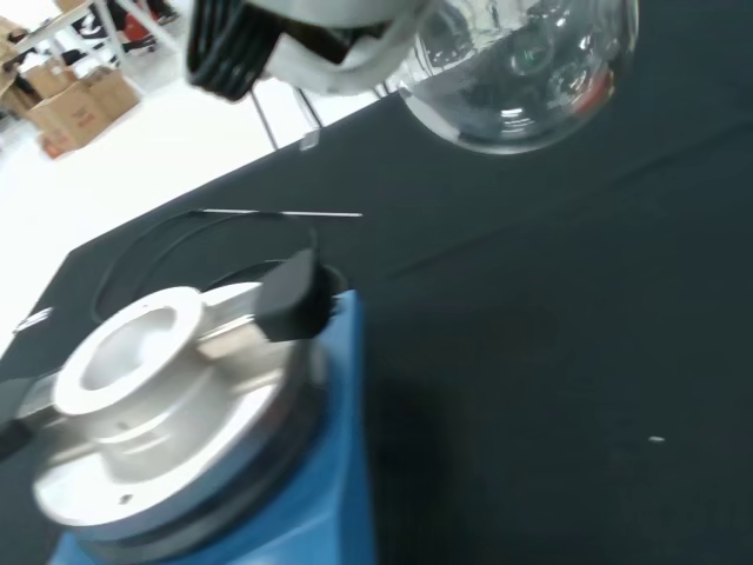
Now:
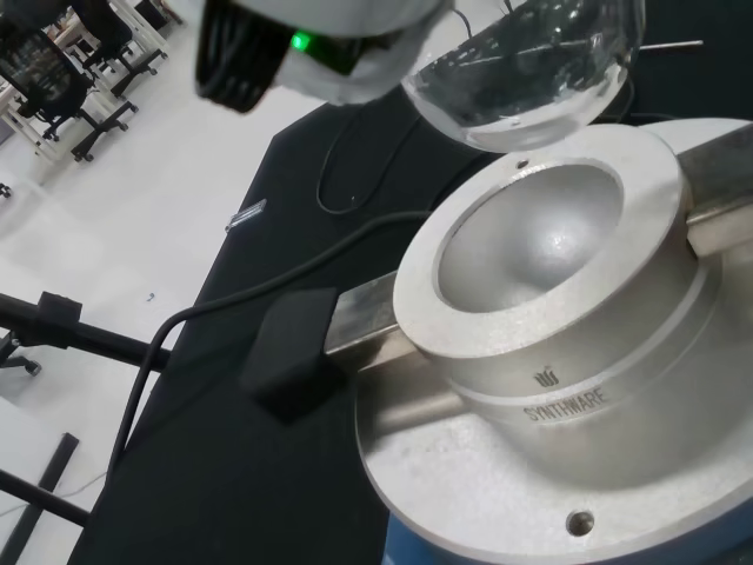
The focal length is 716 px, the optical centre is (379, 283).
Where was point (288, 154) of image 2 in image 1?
[78, 268]
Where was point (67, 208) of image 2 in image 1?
out of view
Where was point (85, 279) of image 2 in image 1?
out of view
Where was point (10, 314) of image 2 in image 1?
out of view
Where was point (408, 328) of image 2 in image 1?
[58, 400]
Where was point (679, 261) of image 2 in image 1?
[194, 360]
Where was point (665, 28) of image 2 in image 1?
[347, 198]
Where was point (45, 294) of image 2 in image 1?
out of view
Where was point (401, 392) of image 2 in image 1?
[66, 443]
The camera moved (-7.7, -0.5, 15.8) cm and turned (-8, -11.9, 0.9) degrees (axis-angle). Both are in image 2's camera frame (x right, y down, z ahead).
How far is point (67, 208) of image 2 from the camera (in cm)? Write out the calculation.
Match in image 1: out of view, so can't triangulate
Depth by eye ~ 496.0 cm
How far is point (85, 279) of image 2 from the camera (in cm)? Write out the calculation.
Match in image 1: out of view, so can't triangulate
Depth by eye ~ 367.6 cm
